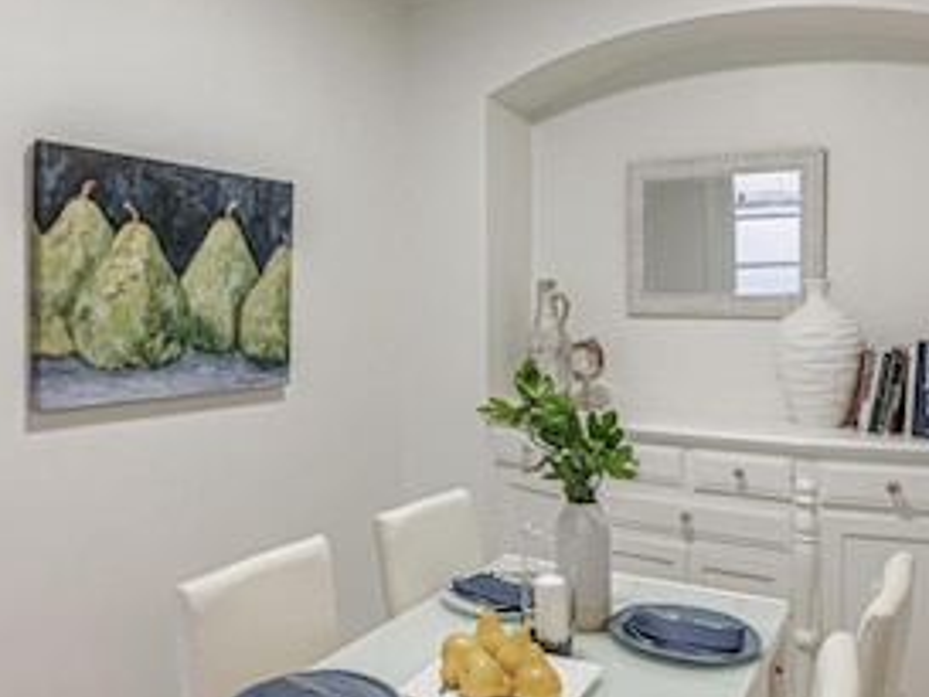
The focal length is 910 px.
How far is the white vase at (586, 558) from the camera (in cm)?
178.6
